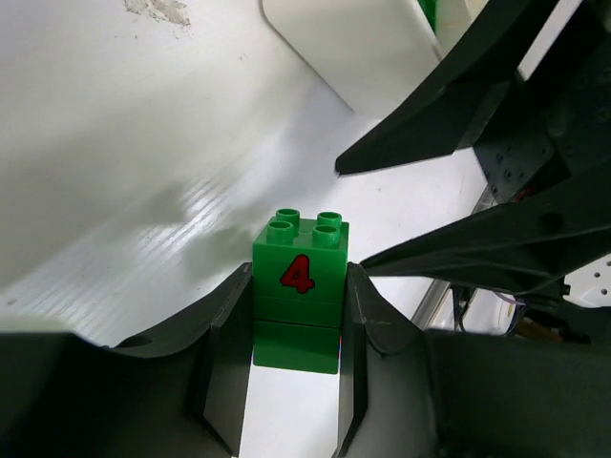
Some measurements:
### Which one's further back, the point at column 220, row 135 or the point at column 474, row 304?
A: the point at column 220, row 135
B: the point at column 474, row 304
B

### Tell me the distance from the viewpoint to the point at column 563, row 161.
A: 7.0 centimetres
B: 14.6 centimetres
B

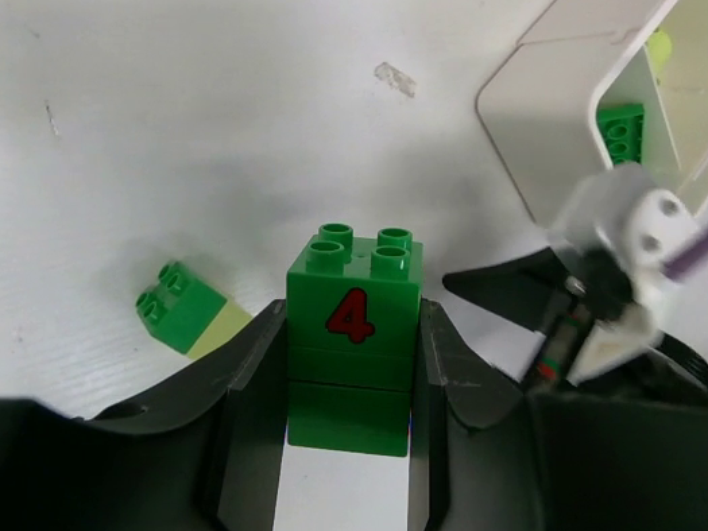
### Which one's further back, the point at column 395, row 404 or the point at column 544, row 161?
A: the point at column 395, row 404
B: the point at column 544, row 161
B

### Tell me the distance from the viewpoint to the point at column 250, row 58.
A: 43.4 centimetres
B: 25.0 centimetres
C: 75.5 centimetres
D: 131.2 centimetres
B

